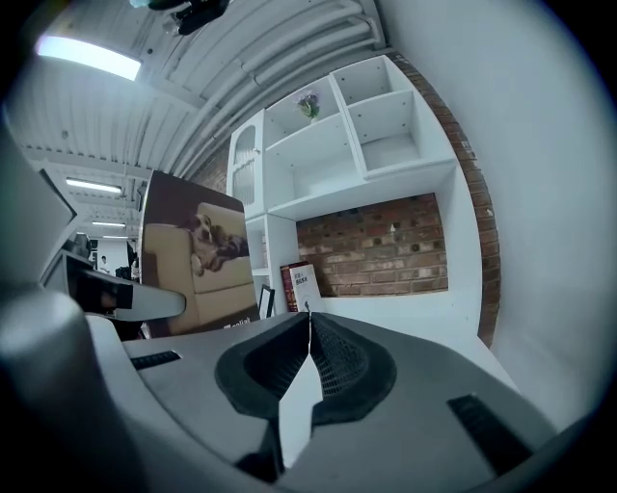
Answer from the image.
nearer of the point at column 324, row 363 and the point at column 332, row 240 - The point at column 324, row 363
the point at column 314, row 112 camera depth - 23.4 in
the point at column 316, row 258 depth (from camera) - 32.8 in
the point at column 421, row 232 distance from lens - 22.8 in
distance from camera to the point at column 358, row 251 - 28.5 in
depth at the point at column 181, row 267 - 5.3 in
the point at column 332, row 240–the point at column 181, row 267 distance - 28.0 in
